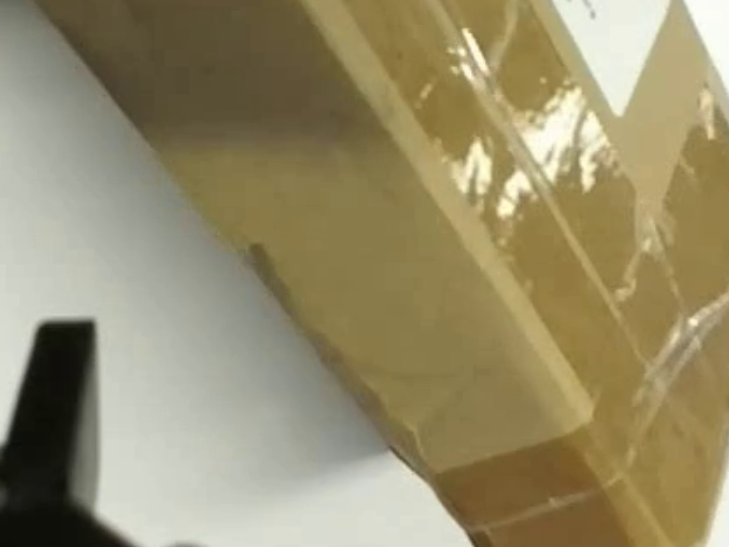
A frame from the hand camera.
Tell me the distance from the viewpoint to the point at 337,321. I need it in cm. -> 26.9 cm
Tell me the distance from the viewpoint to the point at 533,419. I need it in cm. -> 28.1 cm
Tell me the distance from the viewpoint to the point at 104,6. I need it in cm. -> 22.3 cm
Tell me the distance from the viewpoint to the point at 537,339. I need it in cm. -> 27.0 cm
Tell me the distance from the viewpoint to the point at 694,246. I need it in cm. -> 32.9 cm
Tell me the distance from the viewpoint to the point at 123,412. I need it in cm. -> 35.4 cm
